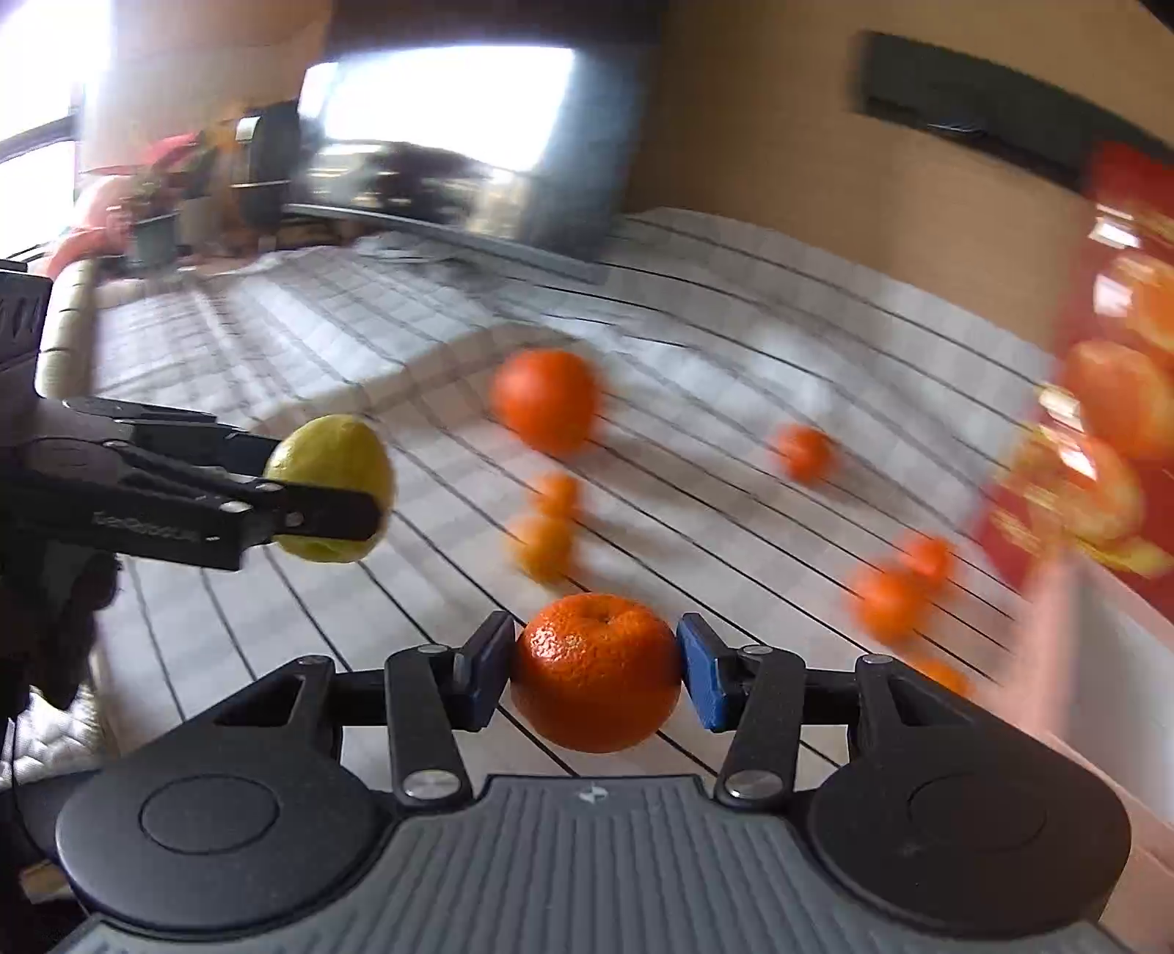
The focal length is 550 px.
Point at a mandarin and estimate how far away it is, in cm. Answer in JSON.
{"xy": [596, 660], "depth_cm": 11.1}
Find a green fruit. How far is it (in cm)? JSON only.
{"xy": [340, 452], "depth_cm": 18.0}
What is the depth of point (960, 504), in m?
0.377
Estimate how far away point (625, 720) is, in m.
0.110
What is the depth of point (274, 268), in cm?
60.3
